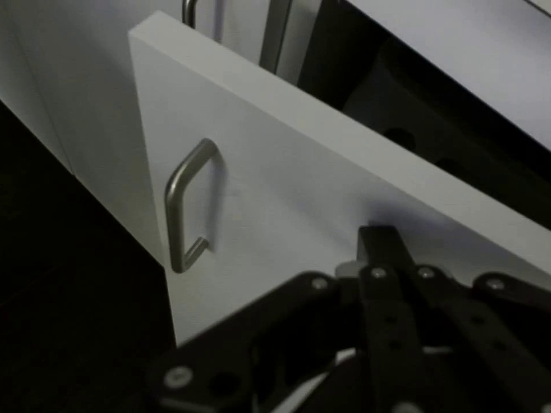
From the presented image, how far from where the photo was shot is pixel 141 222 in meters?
0.806

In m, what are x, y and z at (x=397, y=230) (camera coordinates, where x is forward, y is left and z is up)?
(0.161, -0.048, -0.009)

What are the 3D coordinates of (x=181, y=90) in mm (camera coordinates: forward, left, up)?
(183, 40, 50)

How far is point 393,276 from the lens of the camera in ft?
0.405

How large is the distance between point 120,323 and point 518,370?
3.298 feet

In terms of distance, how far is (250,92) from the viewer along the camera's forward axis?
166mm

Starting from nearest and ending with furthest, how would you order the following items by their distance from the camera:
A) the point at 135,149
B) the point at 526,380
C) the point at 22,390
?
the point at 526,380
the point at 135,149
the point at 22,390

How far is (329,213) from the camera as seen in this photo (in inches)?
7.11

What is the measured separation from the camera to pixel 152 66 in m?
0.184

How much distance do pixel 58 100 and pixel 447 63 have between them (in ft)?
2.213

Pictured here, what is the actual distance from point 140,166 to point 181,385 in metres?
0.585

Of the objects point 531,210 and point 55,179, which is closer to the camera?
point 531,210

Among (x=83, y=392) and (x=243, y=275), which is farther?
(x=83, y=392)

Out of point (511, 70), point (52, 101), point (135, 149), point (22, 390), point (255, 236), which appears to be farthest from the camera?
point (22, 390)

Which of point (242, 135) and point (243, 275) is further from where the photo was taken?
point (243, 275)

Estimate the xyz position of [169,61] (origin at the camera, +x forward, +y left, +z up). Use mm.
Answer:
(175, 43, 59)

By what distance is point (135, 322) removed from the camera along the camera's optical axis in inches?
38.50

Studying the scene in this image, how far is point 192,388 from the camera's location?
8.3 centimetres

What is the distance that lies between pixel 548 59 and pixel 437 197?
7.3 cm

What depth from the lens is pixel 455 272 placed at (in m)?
0.160

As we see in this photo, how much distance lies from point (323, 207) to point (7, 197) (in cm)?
111.1

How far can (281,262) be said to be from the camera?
233 mm

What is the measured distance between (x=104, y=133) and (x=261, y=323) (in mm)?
614
